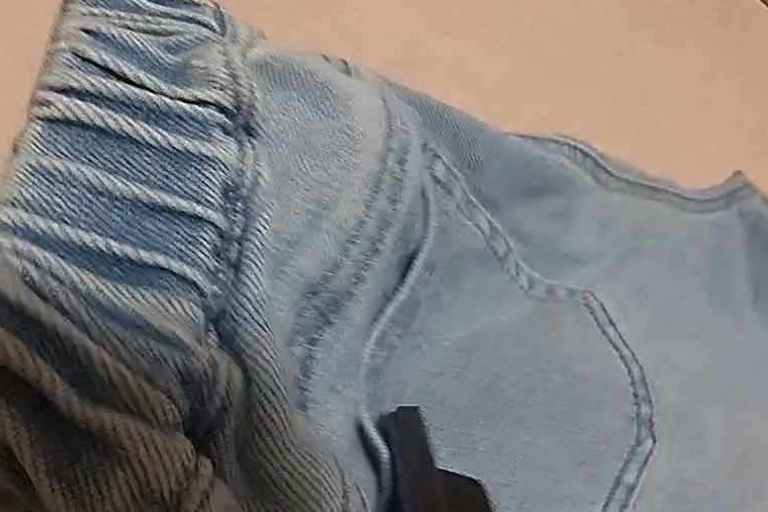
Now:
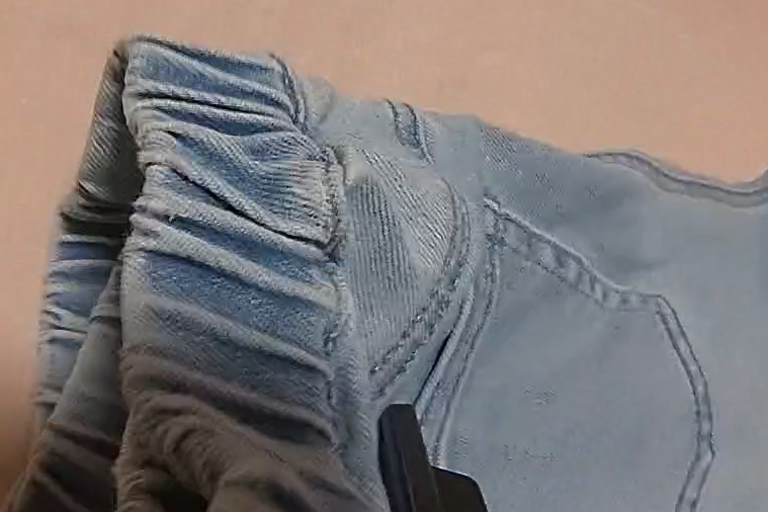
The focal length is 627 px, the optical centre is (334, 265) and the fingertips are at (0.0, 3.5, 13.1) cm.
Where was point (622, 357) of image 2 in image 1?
[553, 339]
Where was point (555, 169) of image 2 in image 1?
[488, 148]
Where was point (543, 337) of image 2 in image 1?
[469, 310]
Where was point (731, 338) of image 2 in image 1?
[672, 336]
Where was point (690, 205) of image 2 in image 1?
[632, 205]
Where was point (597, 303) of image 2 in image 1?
[523, 288]
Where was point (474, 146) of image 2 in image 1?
[404, 109]
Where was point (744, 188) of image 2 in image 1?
[697, 195]
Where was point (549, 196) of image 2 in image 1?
[479, 176]
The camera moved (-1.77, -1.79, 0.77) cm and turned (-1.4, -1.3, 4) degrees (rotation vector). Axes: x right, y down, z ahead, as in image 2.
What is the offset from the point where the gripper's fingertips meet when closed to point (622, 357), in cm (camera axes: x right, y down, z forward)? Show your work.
Match in image 1: (553, 339)
Lens distortion: too large to triangulate
Estimated depth: about 16.5 cm
Right of the camera: about 8.2 cm
Down from the camera: about 2.6 cm
From the fingertips = (right, down, depth) - fingertips = (8.2, 2.6, 16.5) - (0.0, 3.5, 13.1) = (8.2, -0.9, 3.4) cm
Would closing now pinch that exact spot? no
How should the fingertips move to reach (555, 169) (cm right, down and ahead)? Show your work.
Match in image 1: (488, 148)
Lens distortion: too large to triangulate
Estimated depth: about 17.1 cm
Right of the camera: about 6.3 cm
Down from the camera: about -2.8 cm
From the fingertips = (right, down, depth) - fingertips = (6.3, -2.8, 17.1) - (0.0, 3.5, 13.1) = (6.3, -6.3, 4.0) cm
Would closing now pinch that exact spot? no
